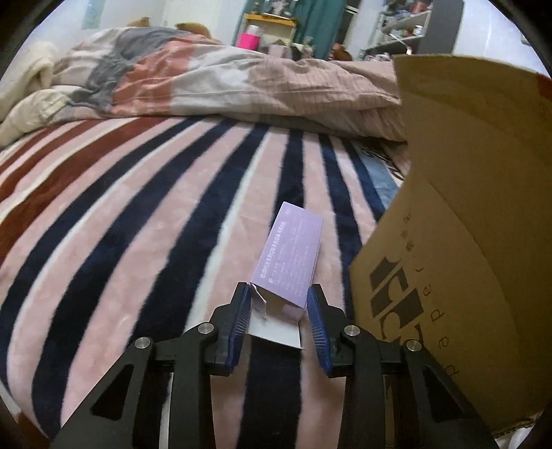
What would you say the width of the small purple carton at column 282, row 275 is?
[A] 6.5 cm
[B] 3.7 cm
[B] 3.7 cm
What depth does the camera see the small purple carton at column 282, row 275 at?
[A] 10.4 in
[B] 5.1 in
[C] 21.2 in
[B] 5.1 in
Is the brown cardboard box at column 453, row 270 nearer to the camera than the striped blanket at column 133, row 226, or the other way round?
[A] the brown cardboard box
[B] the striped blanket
[A] the brown cardboard box
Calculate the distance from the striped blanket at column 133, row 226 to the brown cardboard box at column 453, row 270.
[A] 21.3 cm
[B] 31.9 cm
[A] 21.3 cm
